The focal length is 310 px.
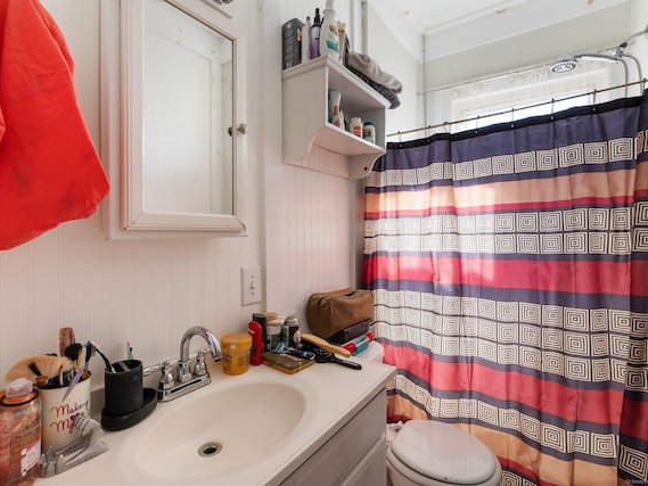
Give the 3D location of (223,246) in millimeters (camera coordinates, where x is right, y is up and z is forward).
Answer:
(-326, -11, 1013)

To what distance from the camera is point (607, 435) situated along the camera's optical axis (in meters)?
1.19

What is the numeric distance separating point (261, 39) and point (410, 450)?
1.62 metres

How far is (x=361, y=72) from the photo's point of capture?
1322mm

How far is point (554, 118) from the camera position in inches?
50.9

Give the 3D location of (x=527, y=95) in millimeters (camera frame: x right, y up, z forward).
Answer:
(1360, 989, 2096)

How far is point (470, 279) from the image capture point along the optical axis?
1471 mm

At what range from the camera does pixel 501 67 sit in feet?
7.10

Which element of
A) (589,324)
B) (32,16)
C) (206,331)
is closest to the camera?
(32,16)

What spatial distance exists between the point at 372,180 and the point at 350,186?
16 centimetres

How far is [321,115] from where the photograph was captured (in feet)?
3.62

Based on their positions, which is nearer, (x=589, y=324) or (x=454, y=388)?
(x=589, y=324)

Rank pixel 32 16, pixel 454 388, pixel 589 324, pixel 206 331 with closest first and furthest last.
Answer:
1. pixel 32 16
2. pixel 206 331
3. pixel 589 324
4. pixel 454 388

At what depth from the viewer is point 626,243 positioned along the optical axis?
1.16 metres

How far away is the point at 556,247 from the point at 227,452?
1.39 metres

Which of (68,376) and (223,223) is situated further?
(223,223)

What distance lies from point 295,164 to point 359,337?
2.65 ft

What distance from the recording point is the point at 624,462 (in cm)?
118

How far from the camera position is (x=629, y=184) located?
3.81ft

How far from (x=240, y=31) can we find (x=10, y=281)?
880 millimetres

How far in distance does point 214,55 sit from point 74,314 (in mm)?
784

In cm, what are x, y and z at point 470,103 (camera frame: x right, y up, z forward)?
(107, 102, 228)
